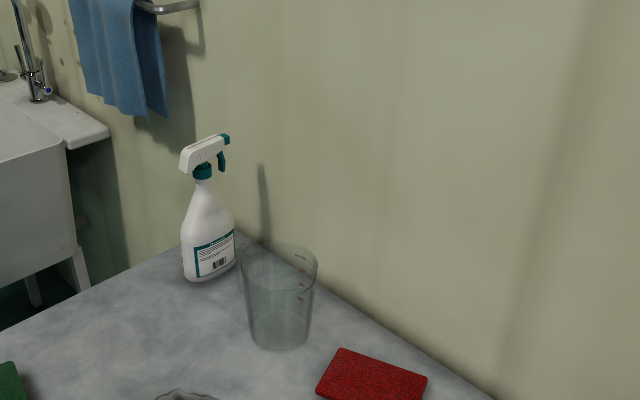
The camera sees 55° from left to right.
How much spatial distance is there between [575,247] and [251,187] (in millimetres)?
636

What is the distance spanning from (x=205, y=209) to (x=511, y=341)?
54.4 cm

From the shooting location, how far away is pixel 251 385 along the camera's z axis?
0.930 m

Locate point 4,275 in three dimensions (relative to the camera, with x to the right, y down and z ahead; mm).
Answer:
(-780, 187, 1507)

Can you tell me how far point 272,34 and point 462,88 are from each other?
35.5 centimetres

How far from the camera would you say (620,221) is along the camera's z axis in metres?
0.680

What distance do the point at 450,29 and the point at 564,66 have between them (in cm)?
14.8

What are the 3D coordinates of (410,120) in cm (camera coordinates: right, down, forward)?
(12.5, -11.0, 84.0)

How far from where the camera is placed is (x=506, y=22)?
27.08 inches

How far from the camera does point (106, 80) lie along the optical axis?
123.0cm

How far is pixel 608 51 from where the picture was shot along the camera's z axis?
2.040 ft

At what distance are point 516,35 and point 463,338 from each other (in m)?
0.462

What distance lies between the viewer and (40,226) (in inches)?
59.83

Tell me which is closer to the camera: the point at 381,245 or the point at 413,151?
the point at 413,151

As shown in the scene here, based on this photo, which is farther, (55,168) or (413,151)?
(55,168)

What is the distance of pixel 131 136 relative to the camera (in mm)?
1473

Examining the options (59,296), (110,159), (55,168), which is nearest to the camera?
(55,168)

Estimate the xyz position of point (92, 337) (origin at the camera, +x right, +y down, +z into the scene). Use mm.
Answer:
(-376, 227, 1006)

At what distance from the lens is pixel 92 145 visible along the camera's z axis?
166.4cm

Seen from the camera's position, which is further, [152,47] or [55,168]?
[55,168]

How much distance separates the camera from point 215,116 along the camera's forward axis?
3.873ft

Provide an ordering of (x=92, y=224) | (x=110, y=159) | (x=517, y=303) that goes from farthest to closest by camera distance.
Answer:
(x=92, y=224) > (x=110, y=159) > (x=517, y=303)

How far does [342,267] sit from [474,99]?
428mm
